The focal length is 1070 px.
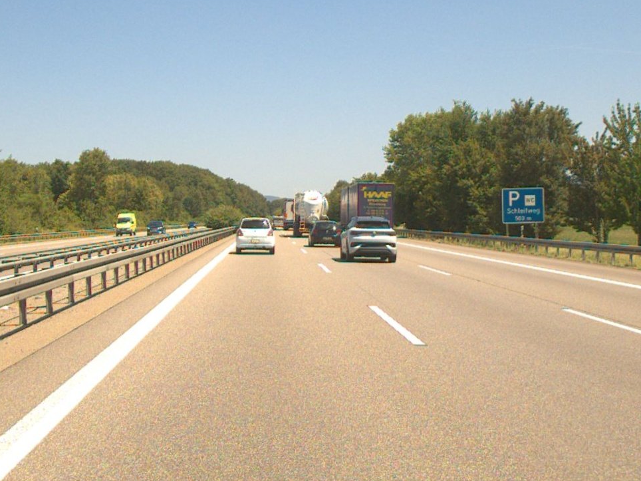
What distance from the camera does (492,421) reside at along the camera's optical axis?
8414 mm

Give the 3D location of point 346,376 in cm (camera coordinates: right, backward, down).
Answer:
(26, -1053, 127)

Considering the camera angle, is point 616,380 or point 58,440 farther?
point 616,380

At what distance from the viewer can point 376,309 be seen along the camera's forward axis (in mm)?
18372

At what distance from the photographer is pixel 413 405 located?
353 inches

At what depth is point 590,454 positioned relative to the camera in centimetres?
730

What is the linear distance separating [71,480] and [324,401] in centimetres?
316

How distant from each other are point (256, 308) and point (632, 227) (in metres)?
41.2

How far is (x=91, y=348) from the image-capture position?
12563mm

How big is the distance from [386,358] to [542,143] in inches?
2435

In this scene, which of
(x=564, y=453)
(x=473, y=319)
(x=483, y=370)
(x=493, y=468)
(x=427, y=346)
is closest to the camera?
(x=493, y=468)

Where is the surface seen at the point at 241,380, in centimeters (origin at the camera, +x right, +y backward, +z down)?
(-77, -1035, 128)

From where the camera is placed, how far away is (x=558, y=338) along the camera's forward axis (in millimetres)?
14515

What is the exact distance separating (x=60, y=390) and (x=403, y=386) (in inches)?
124

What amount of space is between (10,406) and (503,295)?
15.0 meters

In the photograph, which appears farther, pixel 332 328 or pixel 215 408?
pixel 332 328

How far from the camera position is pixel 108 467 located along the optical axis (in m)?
6.63

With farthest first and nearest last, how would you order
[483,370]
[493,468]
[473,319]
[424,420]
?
[473,319] → [483,370] → [424,420] → [493,468]

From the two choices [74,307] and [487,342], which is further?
[74,307]

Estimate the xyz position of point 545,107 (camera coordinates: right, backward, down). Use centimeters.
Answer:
(1581, -7580, -893)

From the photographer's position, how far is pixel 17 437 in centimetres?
750

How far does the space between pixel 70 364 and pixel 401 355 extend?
3.70m

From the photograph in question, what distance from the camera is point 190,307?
61.1 ft
